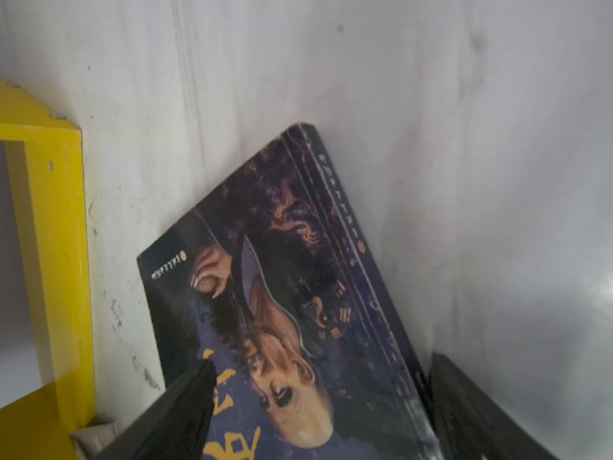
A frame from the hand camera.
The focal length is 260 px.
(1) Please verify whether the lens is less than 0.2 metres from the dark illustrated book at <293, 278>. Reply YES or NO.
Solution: YES
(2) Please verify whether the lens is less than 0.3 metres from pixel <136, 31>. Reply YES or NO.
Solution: YES
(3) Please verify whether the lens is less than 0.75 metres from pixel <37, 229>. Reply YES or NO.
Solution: YES
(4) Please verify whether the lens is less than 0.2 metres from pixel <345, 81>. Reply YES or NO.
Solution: YES
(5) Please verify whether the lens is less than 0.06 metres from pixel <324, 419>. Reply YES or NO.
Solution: NO
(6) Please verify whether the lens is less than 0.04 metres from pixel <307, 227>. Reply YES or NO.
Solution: NO
